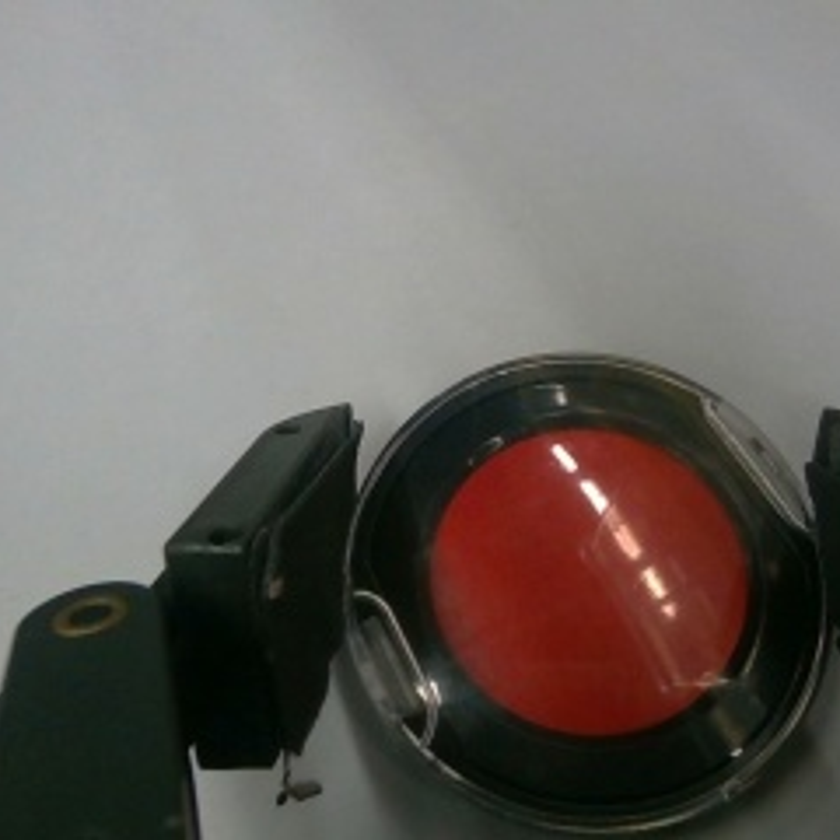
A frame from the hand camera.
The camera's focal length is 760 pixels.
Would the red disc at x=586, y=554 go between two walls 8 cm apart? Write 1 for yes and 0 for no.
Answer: 1
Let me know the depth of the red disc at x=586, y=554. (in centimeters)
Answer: The z-distance from the camera to the red disc at x=586, y=554 is 8.4 cm.
